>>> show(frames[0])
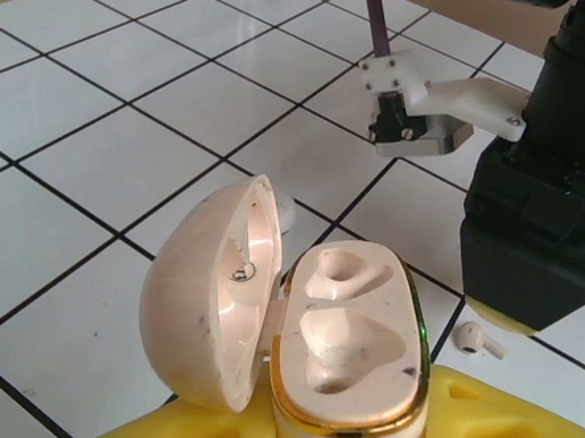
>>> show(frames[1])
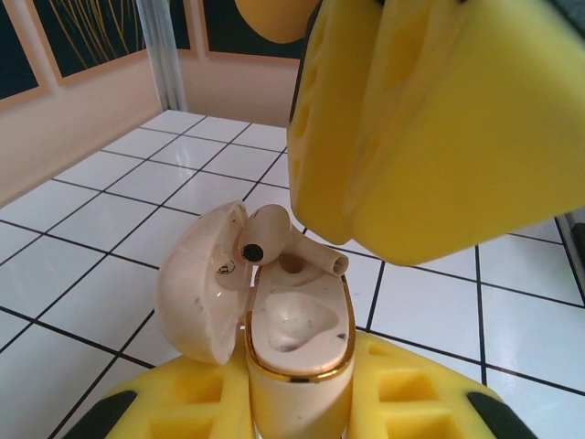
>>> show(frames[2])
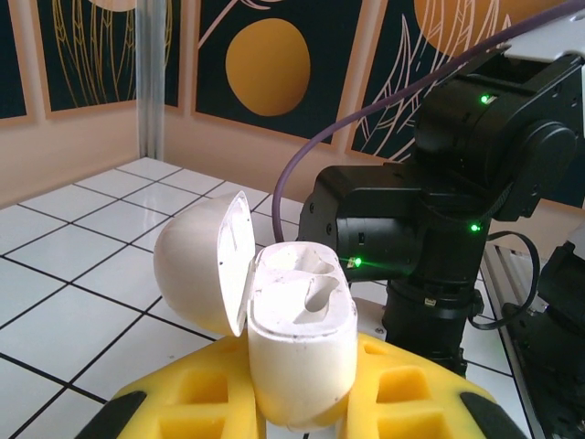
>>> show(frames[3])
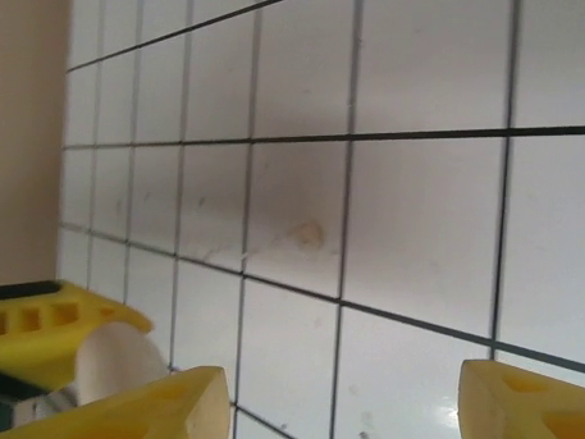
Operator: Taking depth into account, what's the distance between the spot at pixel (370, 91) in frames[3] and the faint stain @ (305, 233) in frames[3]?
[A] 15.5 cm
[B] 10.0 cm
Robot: [B]
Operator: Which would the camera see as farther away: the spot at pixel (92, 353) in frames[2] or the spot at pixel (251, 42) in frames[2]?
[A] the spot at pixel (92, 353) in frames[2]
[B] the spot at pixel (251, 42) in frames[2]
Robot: [B]
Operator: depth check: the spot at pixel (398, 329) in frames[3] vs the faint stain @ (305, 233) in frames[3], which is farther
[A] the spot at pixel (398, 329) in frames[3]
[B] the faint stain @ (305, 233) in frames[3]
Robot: [B]
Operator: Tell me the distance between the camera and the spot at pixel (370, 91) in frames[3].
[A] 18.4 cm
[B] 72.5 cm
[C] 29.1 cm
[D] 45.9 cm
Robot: [C]
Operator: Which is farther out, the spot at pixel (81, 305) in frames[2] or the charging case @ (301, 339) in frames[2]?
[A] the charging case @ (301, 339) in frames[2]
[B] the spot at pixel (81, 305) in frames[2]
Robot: [B]
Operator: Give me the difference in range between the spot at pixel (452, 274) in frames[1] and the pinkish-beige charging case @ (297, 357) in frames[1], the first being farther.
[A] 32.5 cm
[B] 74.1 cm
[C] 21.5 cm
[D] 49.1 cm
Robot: [A]
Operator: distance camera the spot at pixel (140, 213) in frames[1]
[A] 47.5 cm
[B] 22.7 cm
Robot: [A]
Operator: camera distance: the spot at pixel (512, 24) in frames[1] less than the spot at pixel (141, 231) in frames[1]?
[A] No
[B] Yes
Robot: [B]
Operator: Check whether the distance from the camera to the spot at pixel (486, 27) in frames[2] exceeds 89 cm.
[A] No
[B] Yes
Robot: [A]
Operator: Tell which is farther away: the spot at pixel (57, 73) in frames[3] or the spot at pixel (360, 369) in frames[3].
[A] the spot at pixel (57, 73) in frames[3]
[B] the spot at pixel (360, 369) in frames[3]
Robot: [A]
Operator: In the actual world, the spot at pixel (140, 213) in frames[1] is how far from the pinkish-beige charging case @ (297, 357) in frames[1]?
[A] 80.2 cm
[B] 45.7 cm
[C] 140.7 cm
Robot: [B]
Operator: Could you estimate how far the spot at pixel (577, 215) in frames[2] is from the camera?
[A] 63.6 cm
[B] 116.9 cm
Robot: [A]
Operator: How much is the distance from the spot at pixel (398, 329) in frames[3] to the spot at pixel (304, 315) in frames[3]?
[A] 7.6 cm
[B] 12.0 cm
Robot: [A]
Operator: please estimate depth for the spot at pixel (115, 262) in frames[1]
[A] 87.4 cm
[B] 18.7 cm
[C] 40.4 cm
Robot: [C]
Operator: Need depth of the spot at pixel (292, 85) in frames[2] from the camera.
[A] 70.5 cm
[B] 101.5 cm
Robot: [A]
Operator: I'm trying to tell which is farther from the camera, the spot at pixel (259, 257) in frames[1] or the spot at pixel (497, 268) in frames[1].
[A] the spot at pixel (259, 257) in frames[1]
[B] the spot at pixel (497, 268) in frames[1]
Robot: [B]
